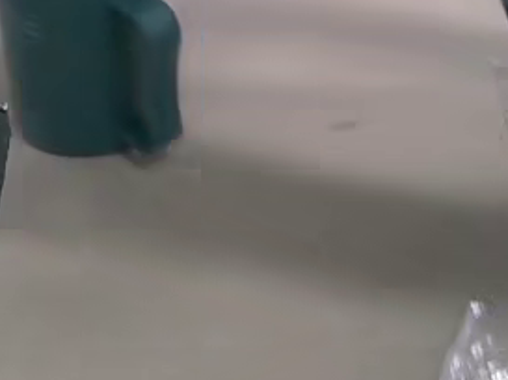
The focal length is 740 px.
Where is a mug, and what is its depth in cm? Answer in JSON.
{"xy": [92, 34], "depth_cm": 30.6}
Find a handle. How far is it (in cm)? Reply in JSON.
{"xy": [149, 19], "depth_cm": 30.1}
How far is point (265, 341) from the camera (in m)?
0.248
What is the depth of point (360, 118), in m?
0.359
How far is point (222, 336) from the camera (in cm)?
25.1
